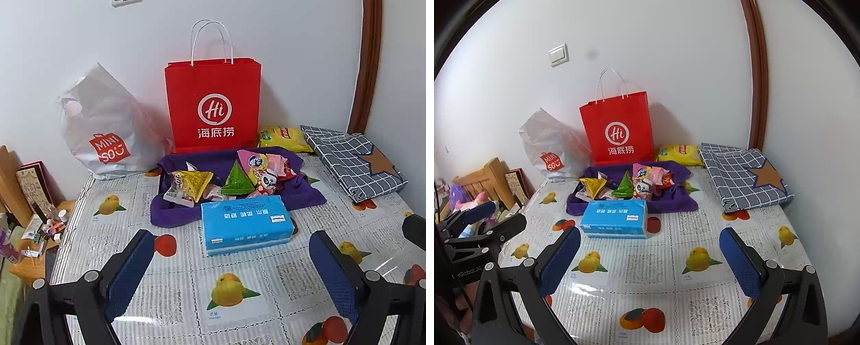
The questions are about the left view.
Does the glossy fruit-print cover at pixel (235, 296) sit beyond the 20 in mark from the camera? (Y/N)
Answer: N
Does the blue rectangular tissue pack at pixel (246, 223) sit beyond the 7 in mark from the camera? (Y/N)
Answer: Y
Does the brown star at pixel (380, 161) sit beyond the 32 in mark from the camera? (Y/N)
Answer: N
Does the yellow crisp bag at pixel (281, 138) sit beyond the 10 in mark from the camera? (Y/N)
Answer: Y
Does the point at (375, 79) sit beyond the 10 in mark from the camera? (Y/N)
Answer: Y
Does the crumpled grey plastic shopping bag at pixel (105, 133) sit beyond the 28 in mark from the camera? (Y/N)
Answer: N
